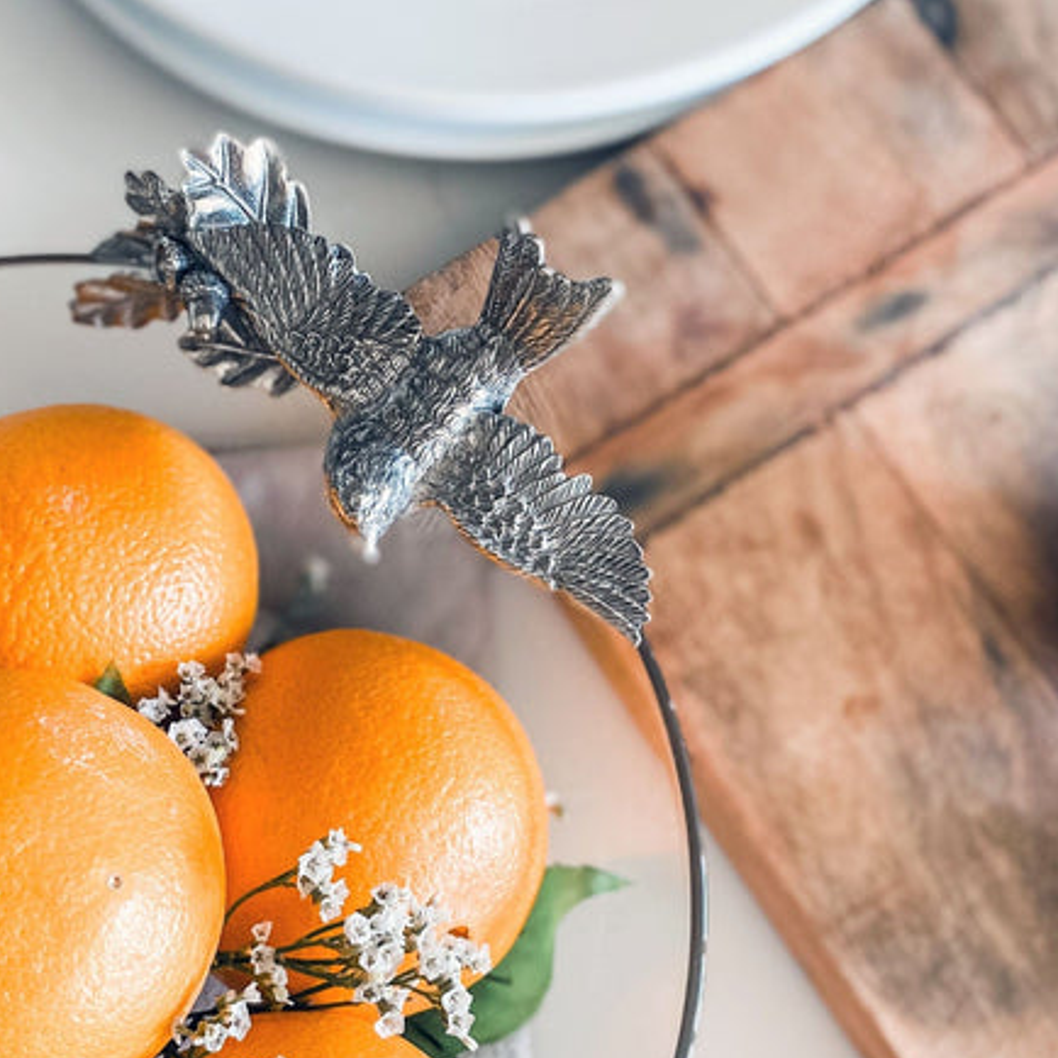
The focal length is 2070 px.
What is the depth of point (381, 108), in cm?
51.1
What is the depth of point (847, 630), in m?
0.506
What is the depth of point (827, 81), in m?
0.547
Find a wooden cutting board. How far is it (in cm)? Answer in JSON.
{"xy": [876, 535], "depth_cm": 51.3}
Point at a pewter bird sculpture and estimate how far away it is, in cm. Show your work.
Position in the image: (381, 366)
Edge pixels: (127, 181), (644, 566)
Size in pixels = sqrt((644 - 127)^2 + (566 - 181)^2) = 645 px
Real size ≈ 11.7 cm
Depth = focal length * real size / size in pixels = 2070 * 11.7 / 645 = 37.5 cm
